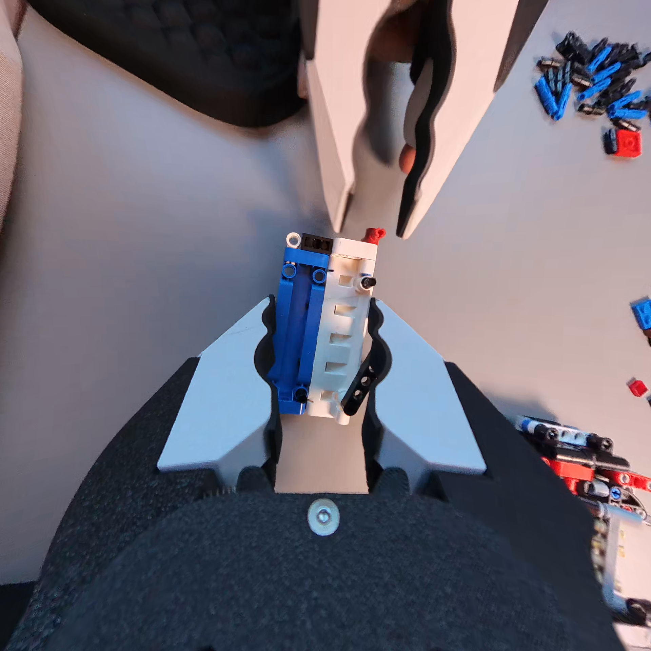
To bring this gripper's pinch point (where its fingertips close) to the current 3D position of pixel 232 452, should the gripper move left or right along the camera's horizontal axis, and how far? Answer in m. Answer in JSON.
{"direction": "left", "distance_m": 0.022}

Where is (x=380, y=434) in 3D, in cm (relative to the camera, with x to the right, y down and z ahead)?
(1.4, 2.8, 7.1)

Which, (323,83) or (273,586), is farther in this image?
(323,83)

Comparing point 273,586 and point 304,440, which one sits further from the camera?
point 304,440

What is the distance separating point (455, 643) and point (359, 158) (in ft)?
0.66

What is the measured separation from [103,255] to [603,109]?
1.092 ft

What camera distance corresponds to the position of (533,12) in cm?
9.8

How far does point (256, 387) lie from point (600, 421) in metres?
0.22

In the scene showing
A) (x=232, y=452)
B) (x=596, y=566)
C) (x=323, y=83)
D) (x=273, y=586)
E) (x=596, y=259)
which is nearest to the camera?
(x=273, y=586)

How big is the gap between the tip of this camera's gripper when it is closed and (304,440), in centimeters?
8.2

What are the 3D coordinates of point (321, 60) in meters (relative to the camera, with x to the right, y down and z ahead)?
(-0.002, -0.096, 0.099)

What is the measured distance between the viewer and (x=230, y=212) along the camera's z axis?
162 millimetres

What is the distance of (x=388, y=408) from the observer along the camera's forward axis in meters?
0.07

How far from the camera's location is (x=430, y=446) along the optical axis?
6.5cm

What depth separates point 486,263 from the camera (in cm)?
17.6

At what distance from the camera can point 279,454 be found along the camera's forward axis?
0.498ft

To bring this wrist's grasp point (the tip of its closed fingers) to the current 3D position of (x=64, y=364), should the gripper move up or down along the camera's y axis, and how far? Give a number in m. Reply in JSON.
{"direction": "down", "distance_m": 0.035}

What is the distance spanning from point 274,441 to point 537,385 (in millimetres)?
179

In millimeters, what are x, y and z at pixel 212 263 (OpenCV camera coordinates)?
(-66, -36, 159)

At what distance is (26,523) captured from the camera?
141 mm

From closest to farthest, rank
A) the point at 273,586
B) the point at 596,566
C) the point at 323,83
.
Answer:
the point at 273,586, the point at 323,83, the point at 596,566

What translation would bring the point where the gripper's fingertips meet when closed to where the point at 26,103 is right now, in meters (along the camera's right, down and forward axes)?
(-0.169, -0.111, 0.001)

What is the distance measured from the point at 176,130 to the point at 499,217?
0.680 ft

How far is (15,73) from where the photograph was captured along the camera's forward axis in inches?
5.67

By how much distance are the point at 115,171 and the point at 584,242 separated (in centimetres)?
29.7

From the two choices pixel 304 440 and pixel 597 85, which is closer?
pixel 304 440

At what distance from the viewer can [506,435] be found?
68 mm
